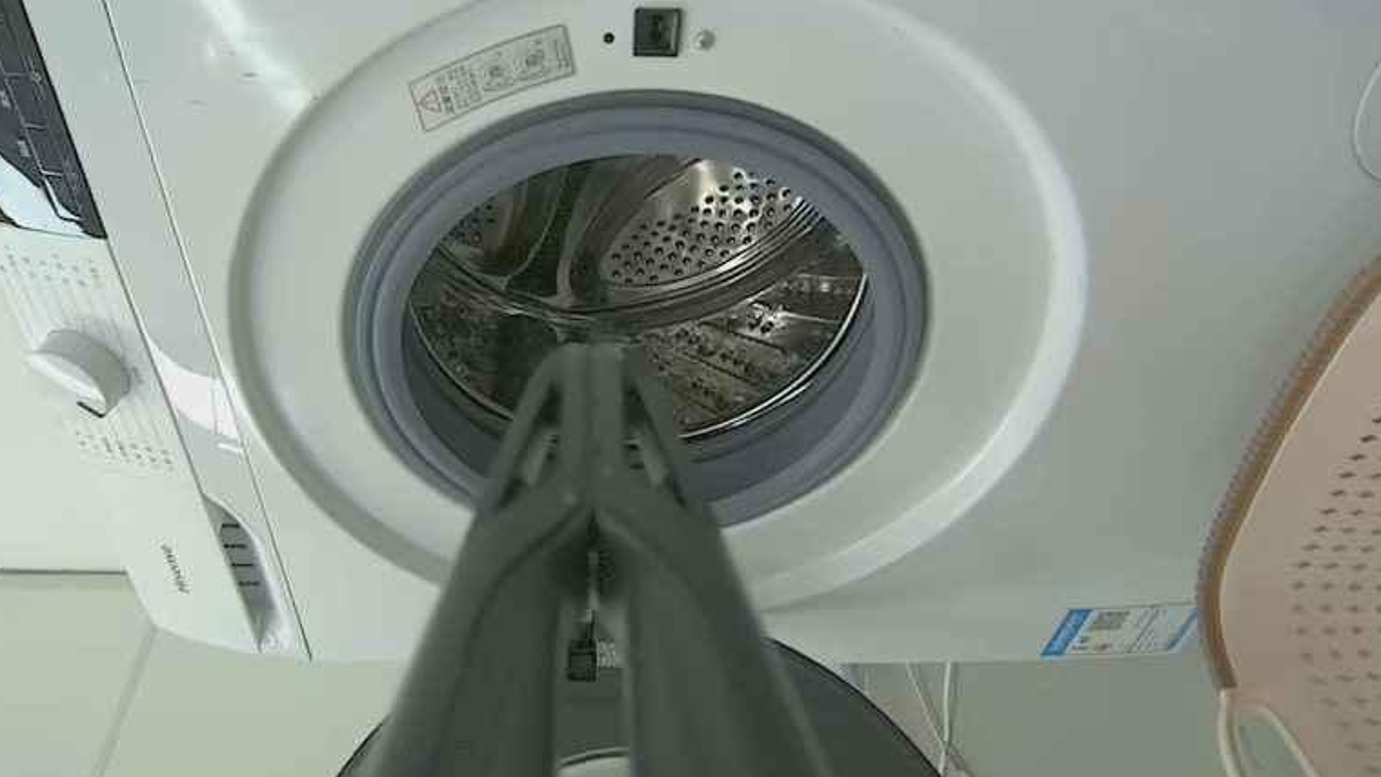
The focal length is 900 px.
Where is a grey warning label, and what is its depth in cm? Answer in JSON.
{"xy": [524, 62], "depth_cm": 42.8}
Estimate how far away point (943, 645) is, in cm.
69.5
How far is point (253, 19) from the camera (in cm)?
39.5
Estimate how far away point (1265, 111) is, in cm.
42.8
